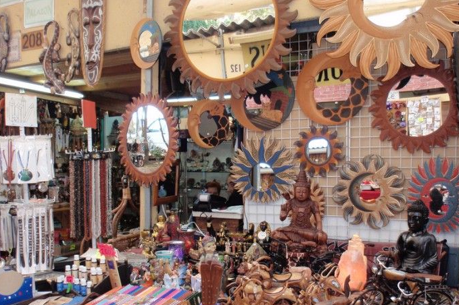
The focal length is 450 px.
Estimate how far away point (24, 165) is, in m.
3.60
